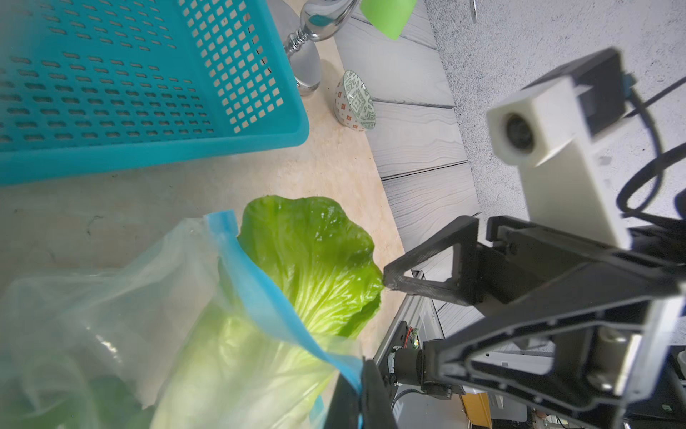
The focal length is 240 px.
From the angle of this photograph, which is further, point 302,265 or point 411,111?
point 411,111

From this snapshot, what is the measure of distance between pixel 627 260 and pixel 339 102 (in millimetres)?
446

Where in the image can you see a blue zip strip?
[255,281]

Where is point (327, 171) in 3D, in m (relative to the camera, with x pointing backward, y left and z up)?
(-0.445, 0.043, 0.095)

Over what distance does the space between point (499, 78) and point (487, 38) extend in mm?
77

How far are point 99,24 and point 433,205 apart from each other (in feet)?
2.085

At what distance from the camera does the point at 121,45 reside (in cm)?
22.1

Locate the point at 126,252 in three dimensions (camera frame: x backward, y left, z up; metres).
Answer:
(-0.202, 0.189, -0.020)

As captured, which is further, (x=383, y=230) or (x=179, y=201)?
(x=383, y=230)

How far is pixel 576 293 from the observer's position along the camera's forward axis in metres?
0.092

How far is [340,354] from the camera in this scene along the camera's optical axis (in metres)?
0.104

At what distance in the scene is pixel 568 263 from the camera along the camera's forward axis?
0.115m

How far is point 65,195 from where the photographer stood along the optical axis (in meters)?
0.180

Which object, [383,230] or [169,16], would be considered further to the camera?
[383,230]

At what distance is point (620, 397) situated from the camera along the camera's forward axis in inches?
3.54

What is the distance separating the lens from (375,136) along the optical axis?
2.068ft

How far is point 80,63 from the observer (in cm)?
19.8

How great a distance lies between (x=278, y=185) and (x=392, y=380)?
0.394m
